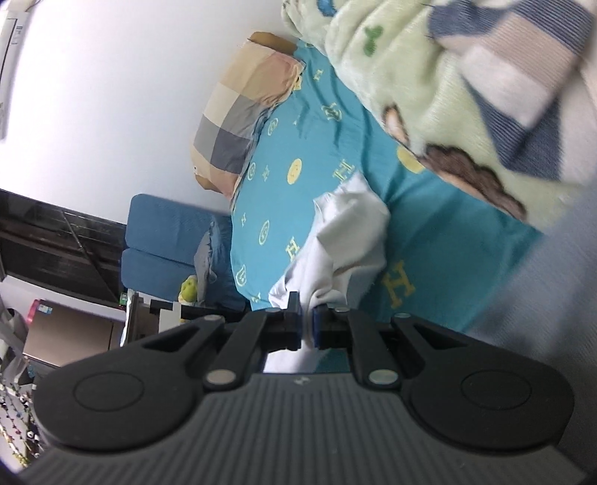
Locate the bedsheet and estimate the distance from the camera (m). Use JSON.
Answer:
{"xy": [299, 142], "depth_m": 0.722}

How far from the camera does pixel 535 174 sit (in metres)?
0.121

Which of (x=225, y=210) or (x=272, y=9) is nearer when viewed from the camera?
(x=272, y=9)

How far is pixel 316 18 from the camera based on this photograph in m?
0.355

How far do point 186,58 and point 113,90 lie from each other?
420 mm

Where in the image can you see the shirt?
(347, 239)

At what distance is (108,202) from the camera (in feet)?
4.423

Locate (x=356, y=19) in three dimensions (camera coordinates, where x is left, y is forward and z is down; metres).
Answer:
(-0.064, 0.260, -0.258)

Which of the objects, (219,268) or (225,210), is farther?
(225,210)

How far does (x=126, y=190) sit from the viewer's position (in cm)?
135.0

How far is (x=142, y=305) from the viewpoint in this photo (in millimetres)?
975

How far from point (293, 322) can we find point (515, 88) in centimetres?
15.8

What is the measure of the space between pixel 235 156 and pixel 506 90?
1113mm

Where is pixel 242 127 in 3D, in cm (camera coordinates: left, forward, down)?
(25.2, 107.9, -43.6)

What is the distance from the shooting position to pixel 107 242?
156.2 cm

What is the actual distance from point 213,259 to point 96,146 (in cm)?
93.0

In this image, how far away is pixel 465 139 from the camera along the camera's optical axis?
166 millimetres

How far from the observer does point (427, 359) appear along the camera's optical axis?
6.1 cm
